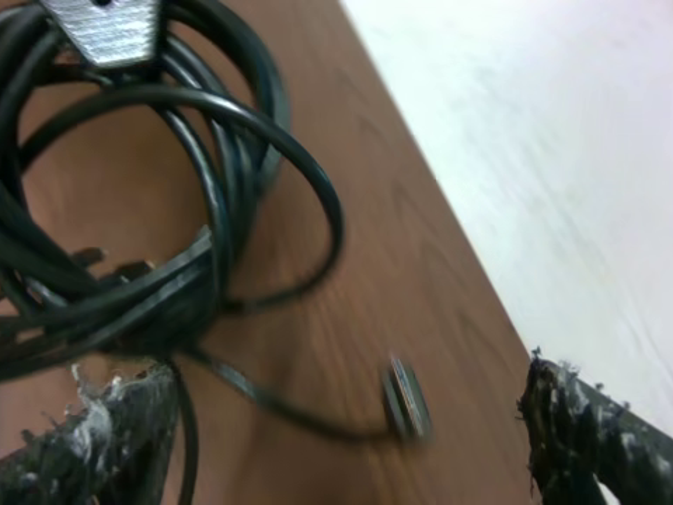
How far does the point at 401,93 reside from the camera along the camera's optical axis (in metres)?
0.74

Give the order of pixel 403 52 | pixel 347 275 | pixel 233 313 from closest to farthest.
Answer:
pixel 233 313
pixel 347 275
pixel 403 52

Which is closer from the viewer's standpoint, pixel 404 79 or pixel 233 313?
pixel 233 313

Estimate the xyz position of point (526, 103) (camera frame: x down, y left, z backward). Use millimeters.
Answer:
(-199, -254, -600)

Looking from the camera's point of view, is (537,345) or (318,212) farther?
(537,345)

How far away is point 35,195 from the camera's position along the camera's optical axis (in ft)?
1.17

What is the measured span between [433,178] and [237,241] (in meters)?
0.61

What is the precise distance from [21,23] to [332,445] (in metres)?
0.38

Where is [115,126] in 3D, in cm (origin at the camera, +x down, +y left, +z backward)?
(-11.7, 20.6, -42.4)

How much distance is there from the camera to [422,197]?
66.5cm

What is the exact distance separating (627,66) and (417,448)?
48.7 centimetres

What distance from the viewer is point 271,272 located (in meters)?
0.45

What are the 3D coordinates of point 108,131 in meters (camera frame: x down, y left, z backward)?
(-0.111, 0.209, -0.417)

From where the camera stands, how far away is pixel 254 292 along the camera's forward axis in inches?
17.04

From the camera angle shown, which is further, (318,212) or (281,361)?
(318,212)

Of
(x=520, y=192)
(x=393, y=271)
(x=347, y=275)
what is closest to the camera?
(x=347, y=275)

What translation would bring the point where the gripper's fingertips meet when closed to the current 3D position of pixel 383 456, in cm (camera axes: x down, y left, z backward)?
(16.1, -4.4, -34.0)

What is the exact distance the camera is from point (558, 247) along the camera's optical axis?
0.60 m

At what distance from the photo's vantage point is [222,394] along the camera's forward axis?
373mm

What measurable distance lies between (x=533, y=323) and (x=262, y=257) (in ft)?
1.36

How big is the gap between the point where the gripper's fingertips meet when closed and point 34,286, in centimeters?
9.2

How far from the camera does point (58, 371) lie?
31.5 cm

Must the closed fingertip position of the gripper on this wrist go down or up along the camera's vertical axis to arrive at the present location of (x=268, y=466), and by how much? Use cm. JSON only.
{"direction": "down", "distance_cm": 13.9}

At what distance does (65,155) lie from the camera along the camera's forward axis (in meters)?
0.38

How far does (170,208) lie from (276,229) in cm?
11.1

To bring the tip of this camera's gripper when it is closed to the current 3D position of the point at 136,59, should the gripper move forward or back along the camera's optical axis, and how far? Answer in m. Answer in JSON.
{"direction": "forward", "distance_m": 0.022}

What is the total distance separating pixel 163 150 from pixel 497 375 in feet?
1.57
